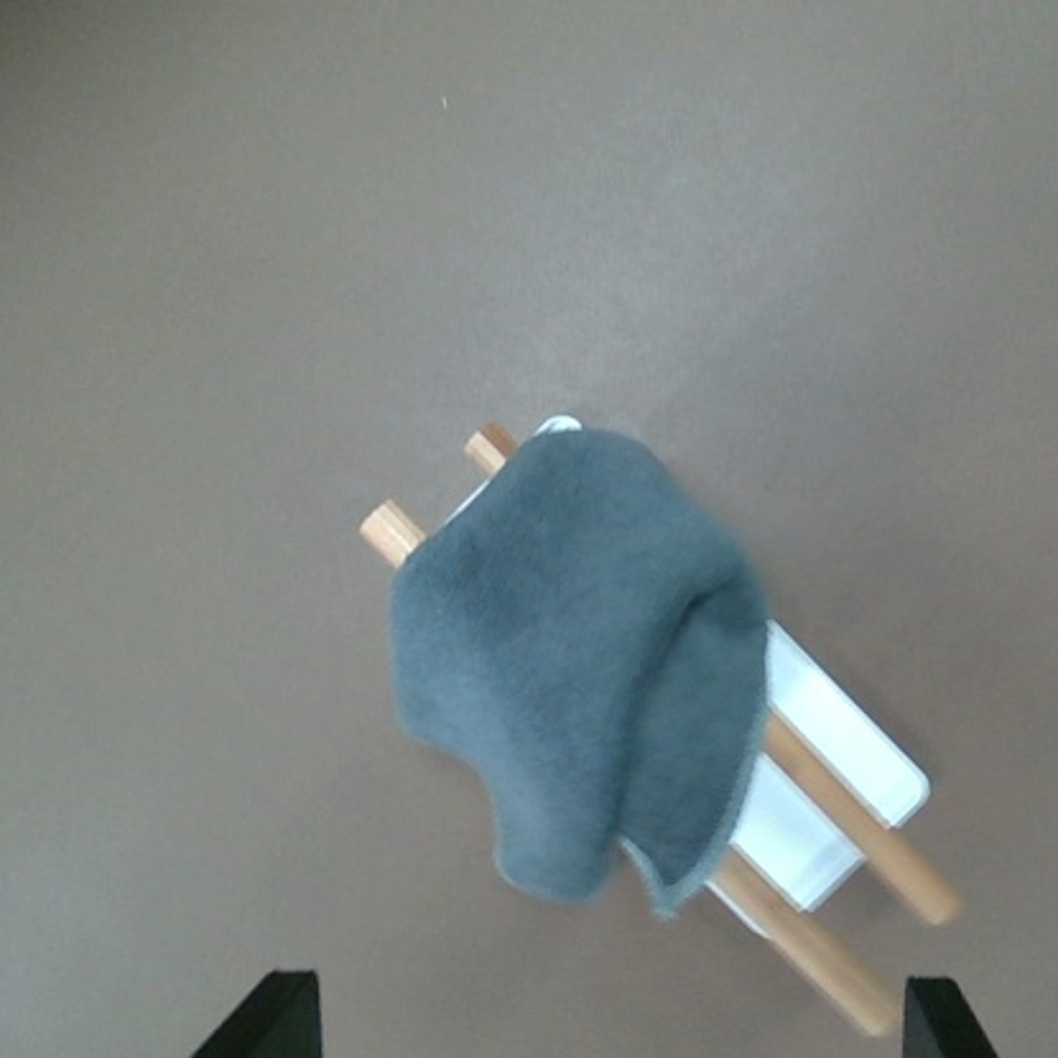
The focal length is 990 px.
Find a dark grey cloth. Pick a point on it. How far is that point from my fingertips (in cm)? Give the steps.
Where the fingertips would meet: at (616, 996), depth ≈ 16.4 cm
Dark grey cloth: at (582, 618), depth ≈ 30.1 cm
Forward = object depth - fingertip depth = 30.1 - 16.4 = 13.7 cm
Right of the fingertips ≈ -1.9 cm
Down from the fingertips ≈ -6.4 cm
Total distance = √(forward² + right² + down²) = √(13.7² + (-1.9)² + (-6.4)²) = 15.2 cm
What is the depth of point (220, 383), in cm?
43.1
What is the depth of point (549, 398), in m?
0.436
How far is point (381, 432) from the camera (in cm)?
43.5
